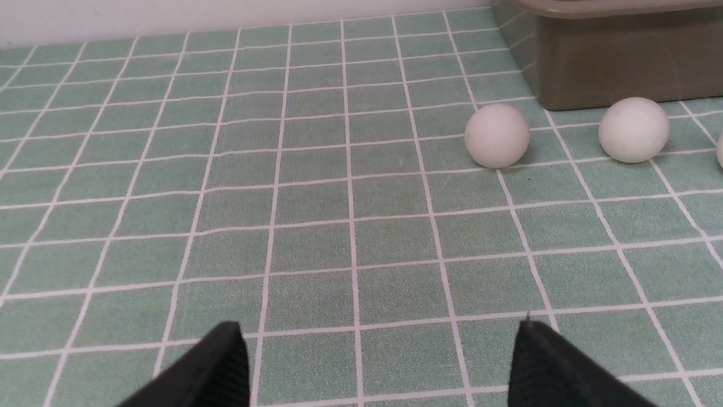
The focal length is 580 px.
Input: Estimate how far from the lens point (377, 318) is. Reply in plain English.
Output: From the lens, point (377, 318) is about 11.6 inches away.
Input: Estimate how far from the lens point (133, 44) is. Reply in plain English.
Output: From the lens, point (133, 44) is about 21.1 inches away.
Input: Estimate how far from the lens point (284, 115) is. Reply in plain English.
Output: From the lens, point (284, 115) is about 17.2 inches away.
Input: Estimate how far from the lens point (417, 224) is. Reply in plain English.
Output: From the lens, point (417, 224) is about 13.5 inches away.
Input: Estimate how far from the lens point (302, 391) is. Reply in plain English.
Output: From the lens, point (302, 391) is about 10.4 inches away.
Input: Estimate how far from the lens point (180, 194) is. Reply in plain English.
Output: From the lens, point (180, 194) is about 14.7 inches away.
